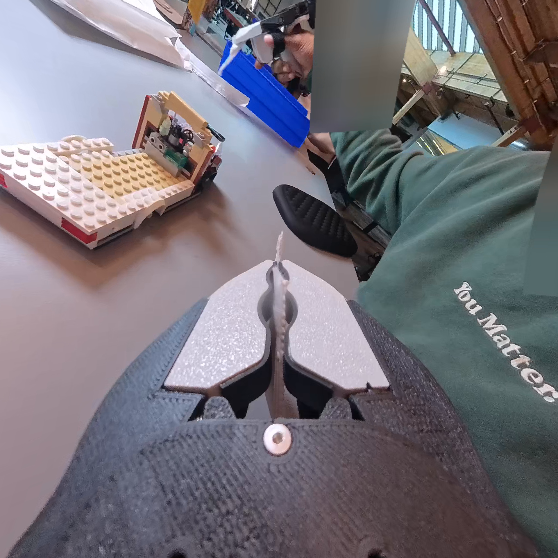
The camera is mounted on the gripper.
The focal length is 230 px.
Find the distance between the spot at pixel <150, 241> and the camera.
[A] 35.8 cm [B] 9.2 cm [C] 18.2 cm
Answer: [C]
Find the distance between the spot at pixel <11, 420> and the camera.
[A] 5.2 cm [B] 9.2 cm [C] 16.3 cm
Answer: [B]
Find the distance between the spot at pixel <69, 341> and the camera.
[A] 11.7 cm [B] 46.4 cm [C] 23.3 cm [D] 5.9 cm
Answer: [A]
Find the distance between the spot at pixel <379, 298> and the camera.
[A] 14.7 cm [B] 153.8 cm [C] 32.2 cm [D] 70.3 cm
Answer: [C]
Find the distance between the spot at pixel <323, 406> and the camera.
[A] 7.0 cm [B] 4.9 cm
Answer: [A]
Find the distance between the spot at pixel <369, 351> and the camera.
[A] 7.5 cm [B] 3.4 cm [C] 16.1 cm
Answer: [A]
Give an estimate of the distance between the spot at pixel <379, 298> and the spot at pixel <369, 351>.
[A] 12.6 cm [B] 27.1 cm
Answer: [B]
